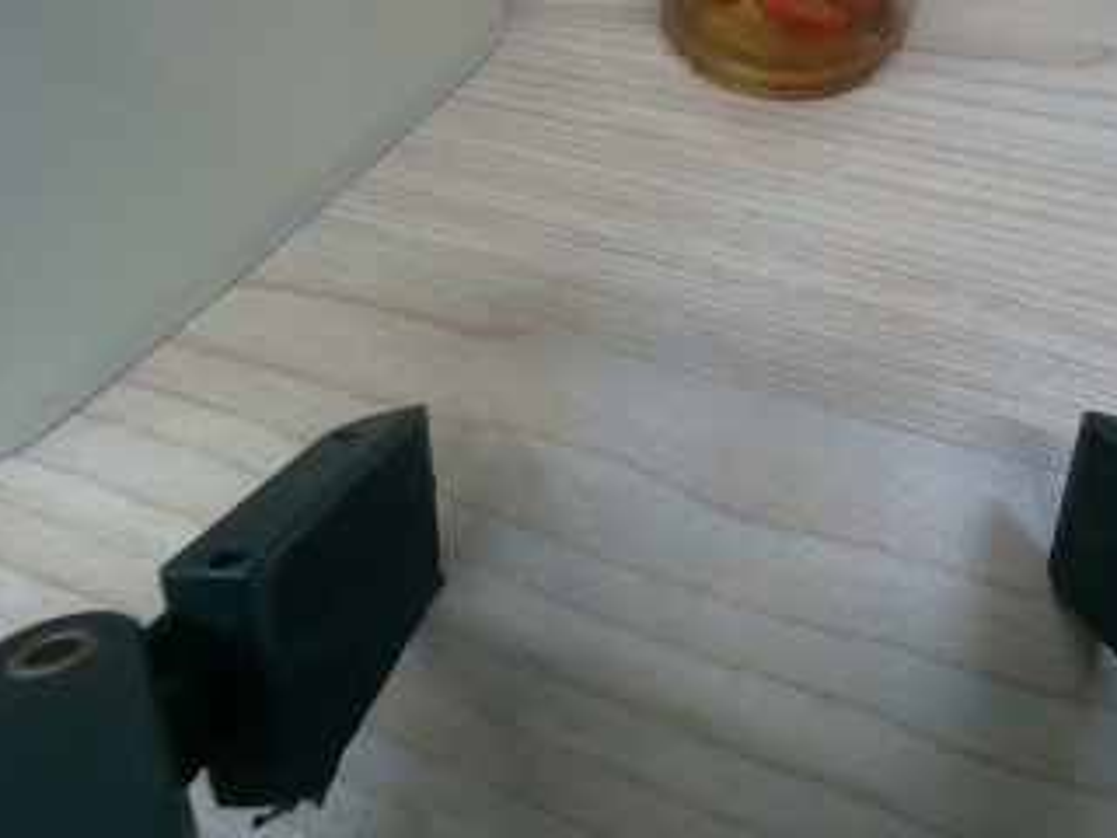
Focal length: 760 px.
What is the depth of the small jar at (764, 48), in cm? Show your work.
Physical size ≈ 3.9 cm
Endpoints: (682, 48), (891, 48)
Size in the image = 891 − 682 = 209 px
Distance from the camera = focal length × physical size / size in the image = 760 × 3.9 / 209 = 14.2 cm
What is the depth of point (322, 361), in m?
0.117
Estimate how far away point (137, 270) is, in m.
0.114
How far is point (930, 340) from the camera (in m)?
0.117
